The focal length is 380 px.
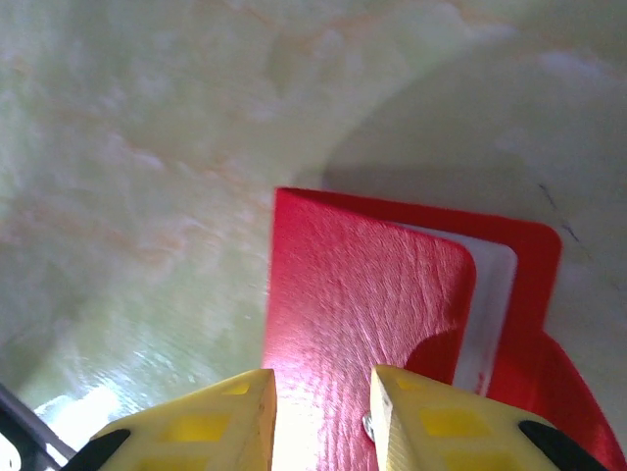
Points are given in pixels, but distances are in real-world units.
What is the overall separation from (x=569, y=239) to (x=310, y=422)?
0.305 ft

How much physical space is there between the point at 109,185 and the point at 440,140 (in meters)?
0.149

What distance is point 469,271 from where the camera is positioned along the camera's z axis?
0.303ft

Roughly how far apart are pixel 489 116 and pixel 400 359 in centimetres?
7.1

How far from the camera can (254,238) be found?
146mm

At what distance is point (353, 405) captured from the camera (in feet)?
0.373

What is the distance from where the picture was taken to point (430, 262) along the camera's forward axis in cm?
9.6

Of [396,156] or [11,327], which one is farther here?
[11,327]

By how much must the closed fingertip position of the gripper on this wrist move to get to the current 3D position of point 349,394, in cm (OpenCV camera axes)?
(0.8, 1.1, 2.2)

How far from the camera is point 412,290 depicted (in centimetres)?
9.9

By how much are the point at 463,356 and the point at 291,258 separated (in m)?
0.058

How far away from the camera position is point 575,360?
4.11 inches

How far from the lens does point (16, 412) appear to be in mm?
259

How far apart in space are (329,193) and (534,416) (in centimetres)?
8.3

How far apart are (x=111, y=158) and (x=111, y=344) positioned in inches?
3.80

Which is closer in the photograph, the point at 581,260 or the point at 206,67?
the point at 581,260

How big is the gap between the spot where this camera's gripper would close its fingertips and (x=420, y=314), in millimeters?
30

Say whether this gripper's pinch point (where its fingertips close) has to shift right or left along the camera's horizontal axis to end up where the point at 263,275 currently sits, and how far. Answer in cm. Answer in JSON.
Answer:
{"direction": "left", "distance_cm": 2.2}

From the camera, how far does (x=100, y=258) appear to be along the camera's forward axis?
0.190 meters

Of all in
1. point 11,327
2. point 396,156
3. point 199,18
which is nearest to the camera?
point 396,156

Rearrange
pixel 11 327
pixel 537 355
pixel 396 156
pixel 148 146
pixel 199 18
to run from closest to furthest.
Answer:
pixel 537 355, pixel 396 156, pixel 199 18, pixel 148 146, pixel 11 327

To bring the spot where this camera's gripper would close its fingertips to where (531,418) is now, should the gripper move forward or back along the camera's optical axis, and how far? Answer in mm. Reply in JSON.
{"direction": "back", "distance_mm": 28}

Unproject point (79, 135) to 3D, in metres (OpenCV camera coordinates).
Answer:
(-0.113, -0.048, 0.181)

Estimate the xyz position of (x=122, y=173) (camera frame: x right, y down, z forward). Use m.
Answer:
(-0.088, -0.029, 0.172)

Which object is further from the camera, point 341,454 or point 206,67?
point 206,67

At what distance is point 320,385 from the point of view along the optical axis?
0.394 feet

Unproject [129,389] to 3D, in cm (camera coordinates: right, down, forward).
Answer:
(-9.7, 8.0, 19.7)
